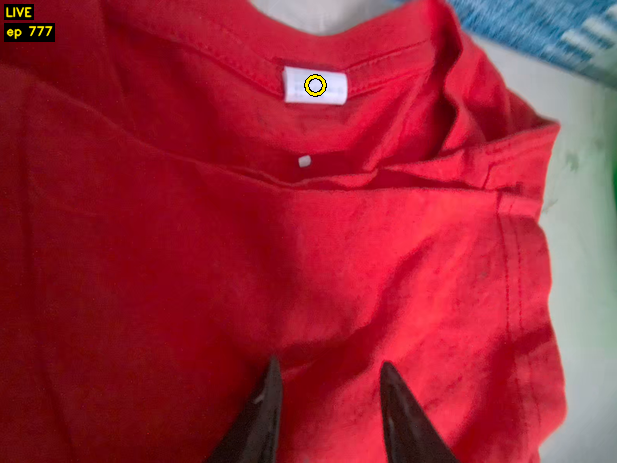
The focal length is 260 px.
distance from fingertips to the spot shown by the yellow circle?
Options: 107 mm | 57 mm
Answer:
107 mm
